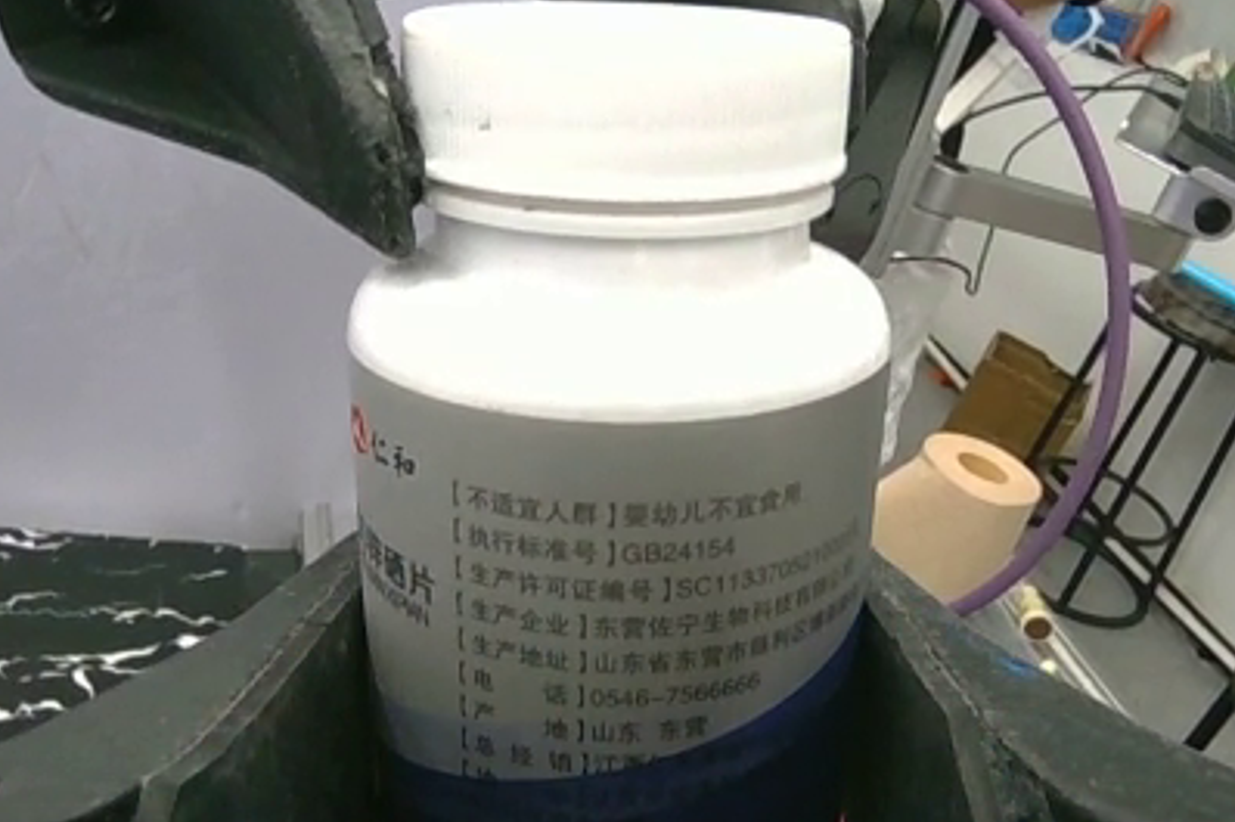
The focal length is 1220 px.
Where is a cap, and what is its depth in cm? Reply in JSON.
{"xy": [547, 100], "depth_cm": 9.1}
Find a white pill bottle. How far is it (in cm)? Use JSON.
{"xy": [619, 373], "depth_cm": 9.4}
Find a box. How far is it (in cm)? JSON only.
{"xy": [1010, 395], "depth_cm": 284.1}
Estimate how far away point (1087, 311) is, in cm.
286.4
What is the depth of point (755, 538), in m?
0.100
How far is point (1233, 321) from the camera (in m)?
2.339
